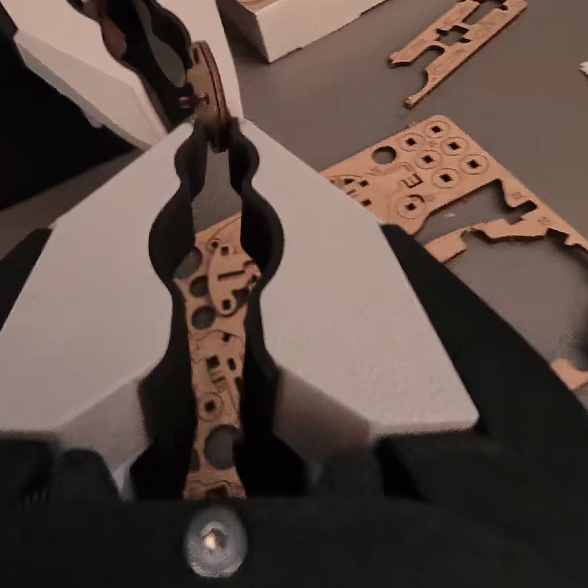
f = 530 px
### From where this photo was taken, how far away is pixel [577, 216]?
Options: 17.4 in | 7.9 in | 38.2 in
7.9 in

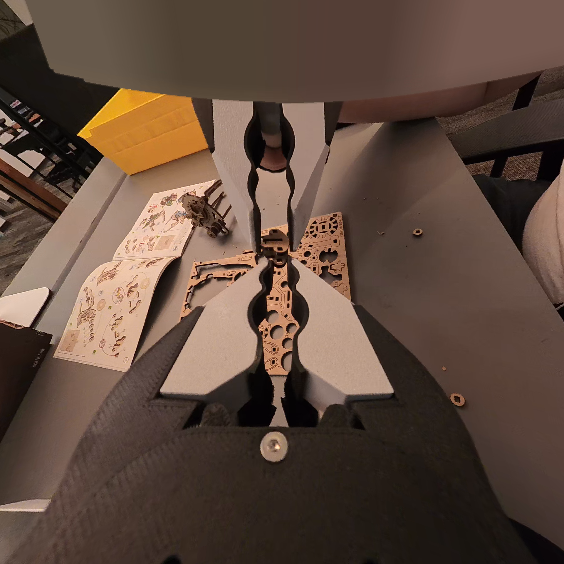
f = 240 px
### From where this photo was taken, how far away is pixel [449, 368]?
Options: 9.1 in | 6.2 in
6.2 in

